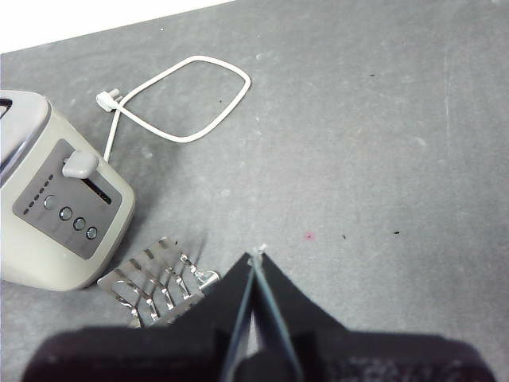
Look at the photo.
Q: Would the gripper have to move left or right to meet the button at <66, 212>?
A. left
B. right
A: A
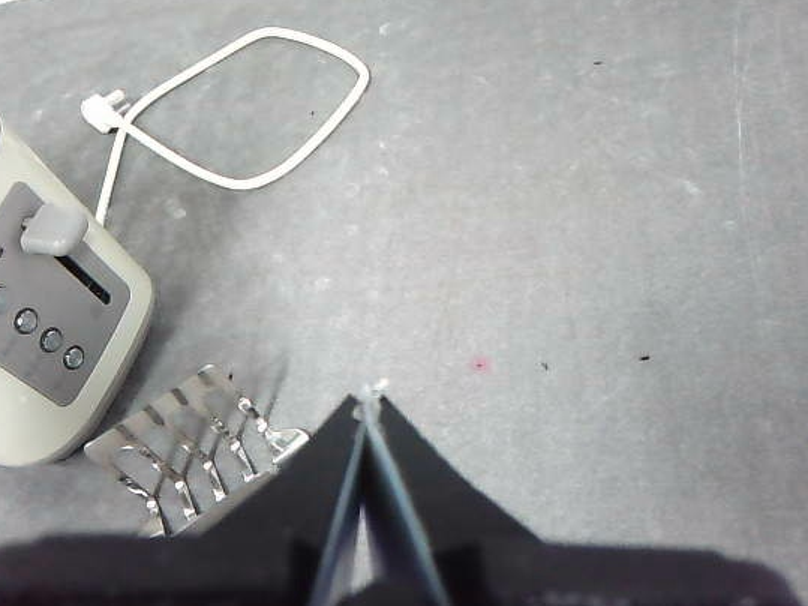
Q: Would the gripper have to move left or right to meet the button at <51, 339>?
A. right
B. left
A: B
